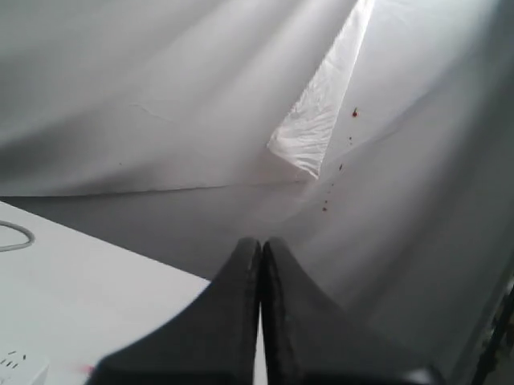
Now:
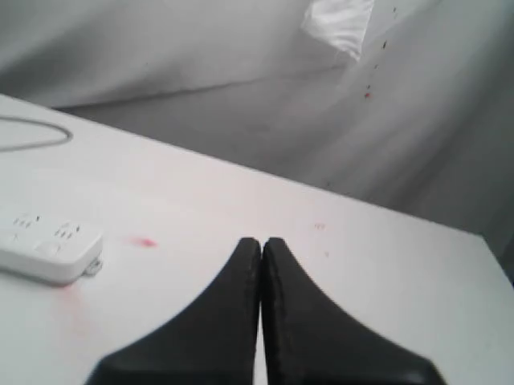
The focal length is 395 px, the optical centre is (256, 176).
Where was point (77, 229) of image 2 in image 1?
[24, 357]
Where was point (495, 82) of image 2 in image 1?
[438, 208]
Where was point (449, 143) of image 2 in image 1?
[399, 259]
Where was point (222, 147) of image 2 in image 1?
[185, 246]
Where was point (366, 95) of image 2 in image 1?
[324, 209]
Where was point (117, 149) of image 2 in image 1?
[77, 255]
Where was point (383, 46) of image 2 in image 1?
[339, 168]
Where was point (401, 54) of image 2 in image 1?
[355, 176]
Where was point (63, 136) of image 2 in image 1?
[25, 240]
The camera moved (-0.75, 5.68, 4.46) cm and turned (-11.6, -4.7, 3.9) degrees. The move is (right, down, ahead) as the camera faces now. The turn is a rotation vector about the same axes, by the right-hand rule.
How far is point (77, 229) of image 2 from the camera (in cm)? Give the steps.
Same point in image 1: (24, 357)
Lens distortion: small
With the camera's turn undone = (24, 357) rotated by (11.6, 4.7, -3.9) degrees = (88, 275)
Disparity in y = 275 - 229 = 46 px
Pixels from centre = 275 - 176 = 99 px
Depth = (focal length * move down - pixels from centre * move ahead) / disparity = (395 * 5.68 - 99 * 4.46) / 46 = (2243.6 - 441.54) / 46 = 1802.06 / 46 = 39.2 cm
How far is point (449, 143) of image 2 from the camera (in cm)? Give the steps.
Same point in image 1: (399, 259)
Lens distortion: small
With the camera's turn undone = (399, 259) rotated by (11.6, 4.7, -3.9) degrees = (436, 168)
Disparity in y = 168 - 143 = 25 px
Pixels from centre = 168 - 176 = -8 px
Depth = (focal length * move down - pixels from centre * move ahead) / disparity = (395 * 5.68 - (-8) * 4.46) / 25 = (2243.6 - (-35.68)) / 25 = 2279.28 / 25 = 91.2 cm
